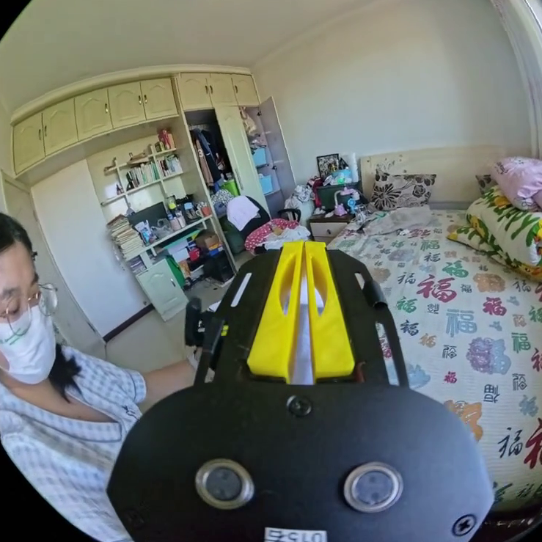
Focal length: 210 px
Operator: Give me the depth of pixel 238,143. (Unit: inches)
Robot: Around 95.9 inches
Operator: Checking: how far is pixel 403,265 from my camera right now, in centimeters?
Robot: Around 103.5 centimeters
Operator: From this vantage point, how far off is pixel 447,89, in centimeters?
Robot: Around 94.4 centimeters
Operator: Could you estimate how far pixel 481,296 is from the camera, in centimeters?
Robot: Around 61.2 centimeters
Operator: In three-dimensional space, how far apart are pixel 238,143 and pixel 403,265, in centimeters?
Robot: Around 249.8 centimeters
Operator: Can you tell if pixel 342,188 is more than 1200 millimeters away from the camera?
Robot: Yes
